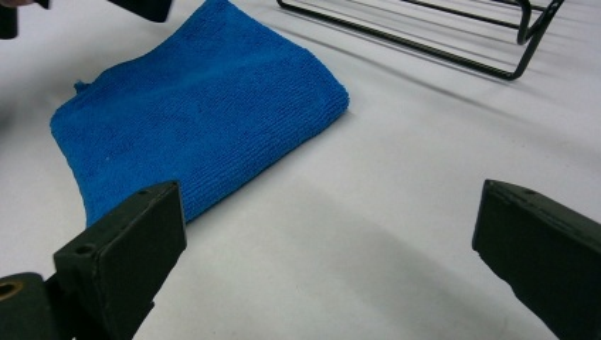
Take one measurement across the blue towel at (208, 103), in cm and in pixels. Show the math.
Actual size ≈ 16.3 cm
Endpoints: (79, 187), (296, 47)
Apparent size = √((296 - 79)² + (187 - 47)²) = 258 px
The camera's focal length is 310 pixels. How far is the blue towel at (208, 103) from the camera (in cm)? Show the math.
Distance from the camera = focal length × actual size / apparent size = 310 × 16.3 / 258 = 19.6 cm
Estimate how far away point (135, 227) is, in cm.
7.0
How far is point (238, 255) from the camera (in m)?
0.152
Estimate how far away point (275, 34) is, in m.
0.216
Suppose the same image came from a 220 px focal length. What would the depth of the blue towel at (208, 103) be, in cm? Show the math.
Distance from the camera = focal length × actual size / apparent size = 220 × 16.3 / 258 = 13.9 cm
